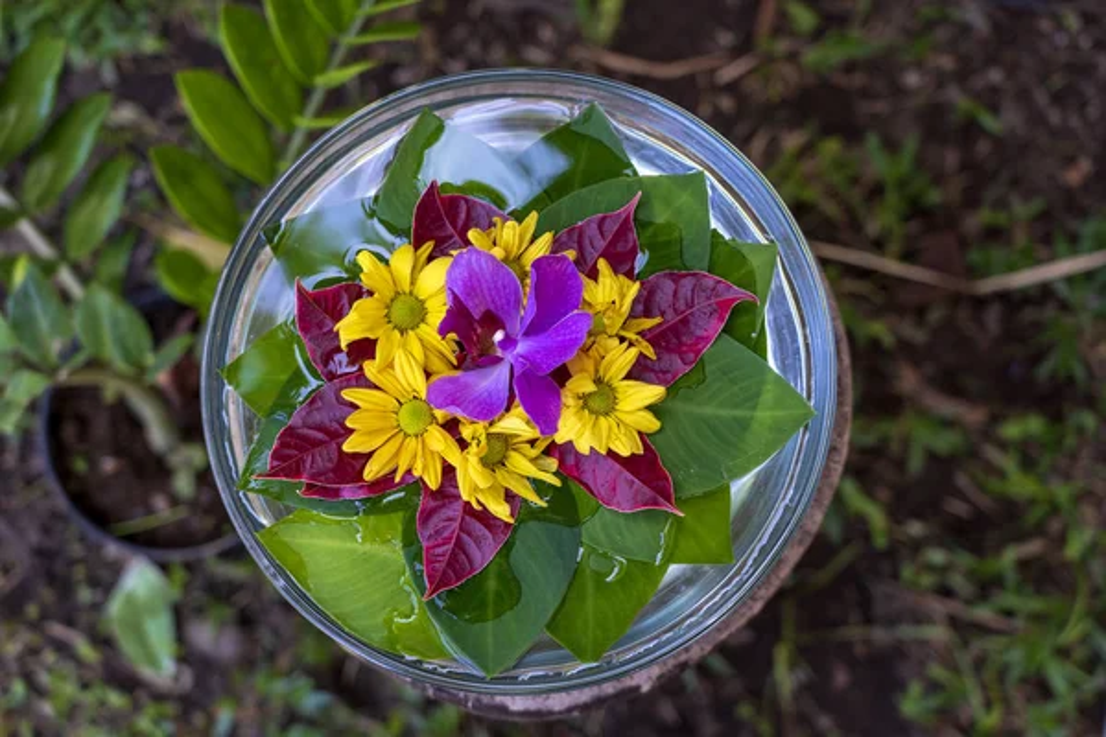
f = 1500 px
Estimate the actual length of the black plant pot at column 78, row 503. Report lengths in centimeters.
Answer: 15.2
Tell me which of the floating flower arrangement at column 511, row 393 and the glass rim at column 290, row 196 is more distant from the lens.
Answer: glass rim
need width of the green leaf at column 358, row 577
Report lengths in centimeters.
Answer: 4.8
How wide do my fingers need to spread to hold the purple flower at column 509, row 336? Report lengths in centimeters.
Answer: 5.7
